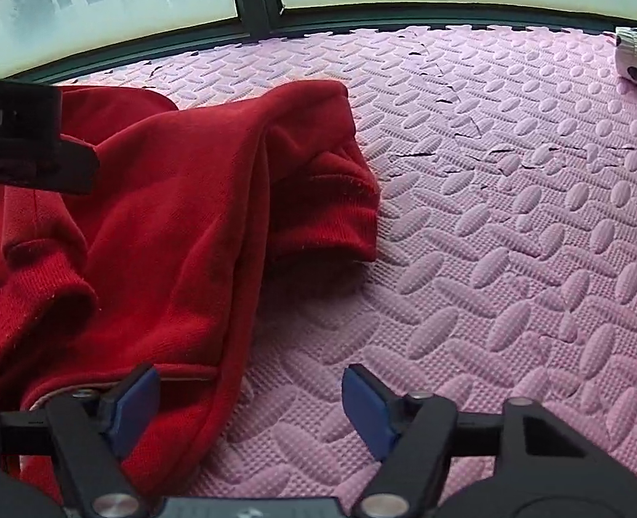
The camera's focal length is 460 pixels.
Prompt: I want to know how far pixel (61, 443) is from the camera.
Response: 2.6 inches.

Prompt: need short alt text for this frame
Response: Wrist-camera view of an open gripper over a piece of clothing on a textured foam mat.

Prompt: Okay, the ribbed cuff at (47, 291) versus pixel (602, 228): which one's closer to the camera?
Response: The ribbed cuff at (47, 291).

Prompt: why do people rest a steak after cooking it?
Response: Resting lets the juices settle so less runs out when you cut it.

Prompt: Which one is farther, camera-wise: pixel (183, 303) or pixel (486, 298)?
Response: Pixel (486, 298).

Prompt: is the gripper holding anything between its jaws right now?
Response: No, the jaws are open with nothing gripped between them.

Prompt: Taking depth into account, what's the distance between pixel (602, 228) and the ribbed cuff at (47, 291)?
Response: 11.3 inches.

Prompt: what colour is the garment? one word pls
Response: Red

